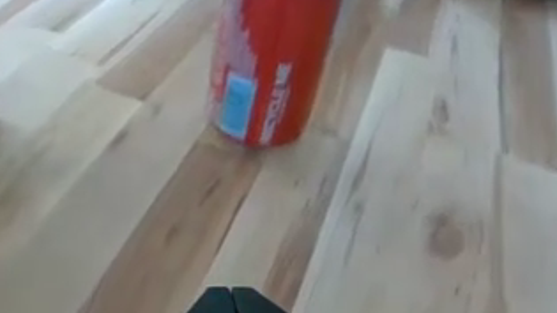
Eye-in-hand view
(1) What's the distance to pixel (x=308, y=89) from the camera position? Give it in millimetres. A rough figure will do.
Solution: About 342 mm
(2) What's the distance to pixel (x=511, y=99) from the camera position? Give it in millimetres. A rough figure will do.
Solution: About 465 mm
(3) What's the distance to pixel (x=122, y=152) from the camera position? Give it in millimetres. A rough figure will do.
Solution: About 328 mm
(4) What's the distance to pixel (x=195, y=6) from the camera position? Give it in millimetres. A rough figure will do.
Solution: About 487 mm
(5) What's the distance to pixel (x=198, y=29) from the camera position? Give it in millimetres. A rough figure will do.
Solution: About 456 mm
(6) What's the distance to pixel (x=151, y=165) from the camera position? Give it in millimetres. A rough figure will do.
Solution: About 325 mm
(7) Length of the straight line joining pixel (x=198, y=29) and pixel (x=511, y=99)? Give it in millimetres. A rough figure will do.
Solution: About 241 mm
